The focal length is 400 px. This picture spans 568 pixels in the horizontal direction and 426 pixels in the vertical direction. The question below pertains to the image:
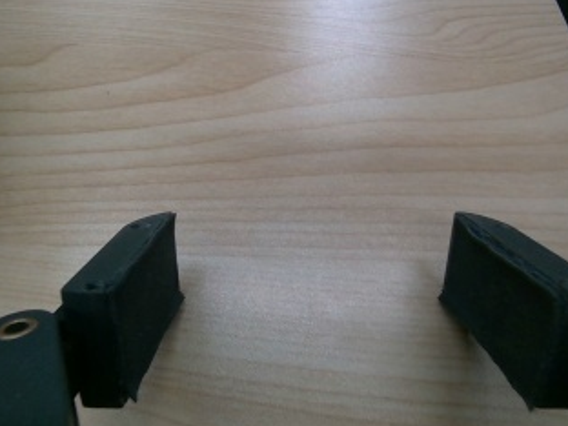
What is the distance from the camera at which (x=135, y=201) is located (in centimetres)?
11.9

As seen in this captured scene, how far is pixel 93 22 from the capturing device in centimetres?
16.2

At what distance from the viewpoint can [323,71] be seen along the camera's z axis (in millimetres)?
149

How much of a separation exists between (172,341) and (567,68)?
6.72 inches

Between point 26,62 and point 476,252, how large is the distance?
6.60 inches

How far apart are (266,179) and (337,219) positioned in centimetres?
2.5

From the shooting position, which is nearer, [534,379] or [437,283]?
[534,379]

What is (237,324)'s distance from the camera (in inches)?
3.99

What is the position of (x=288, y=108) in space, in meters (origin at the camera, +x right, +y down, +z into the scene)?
(0.002, -0.037, 0.139)

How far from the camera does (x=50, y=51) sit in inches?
6.02

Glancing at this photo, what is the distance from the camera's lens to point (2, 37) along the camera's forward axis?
0.515 ft

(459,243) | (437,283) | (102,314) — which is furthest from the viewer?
(437,283)

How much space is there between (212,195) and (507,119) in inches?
4.13

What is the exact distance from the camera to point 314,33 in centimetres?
15.9

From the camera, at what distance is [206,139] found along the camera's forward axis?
0.131 metres

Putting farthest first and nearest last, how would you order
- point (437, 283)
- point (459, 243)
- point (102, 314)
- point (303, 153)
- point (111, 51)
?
1. point (111, 51)
2. point (303, 153)
3. point (437, 283)
4. point (459, 243)
5. point (102, 314)

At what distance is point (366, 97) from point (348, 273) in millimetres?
68

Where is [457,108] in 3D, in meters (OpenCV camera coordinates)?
(0.061, -0.037, 0.140)

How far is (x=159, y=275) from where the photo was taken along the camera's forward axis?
7.9cm

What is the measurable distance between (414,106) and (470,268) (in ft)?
0.254

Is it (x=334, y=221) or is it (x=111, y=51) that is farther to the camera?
(x=111, y=51)

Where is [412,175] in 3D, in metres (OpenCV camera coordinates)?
(0.041, -0.012, 0.125)

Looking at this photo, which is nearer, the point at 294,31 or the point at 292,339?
the point at 292,339
